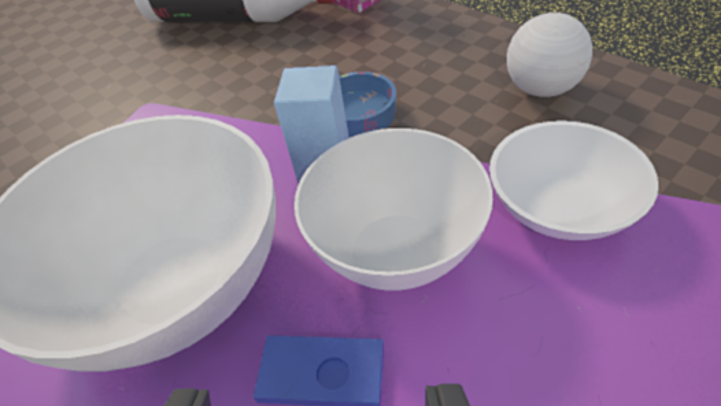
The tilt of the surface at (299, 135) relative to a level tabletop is 90 degrees.
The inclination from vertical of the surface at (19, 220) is 13 degrees.
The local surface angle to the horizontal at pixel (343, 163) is 72 degrees.
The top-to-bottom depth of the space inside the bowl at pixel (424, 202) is 1.9 inches.
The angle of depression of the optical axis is 48 degrees.
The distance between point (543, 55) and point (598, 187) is 3.8 inches.
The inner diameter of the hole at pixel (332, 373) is 0.6 inches.
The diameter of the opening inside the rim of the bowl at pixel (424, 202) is 3.8 inches.
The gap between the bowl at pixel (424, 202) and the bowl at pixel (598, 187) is 0.7 inches.
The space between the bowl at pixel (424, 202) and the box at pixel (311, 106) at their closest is 0.2 inches.
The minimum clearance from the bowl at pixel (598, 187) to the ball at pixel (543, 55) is 1.8 inches.
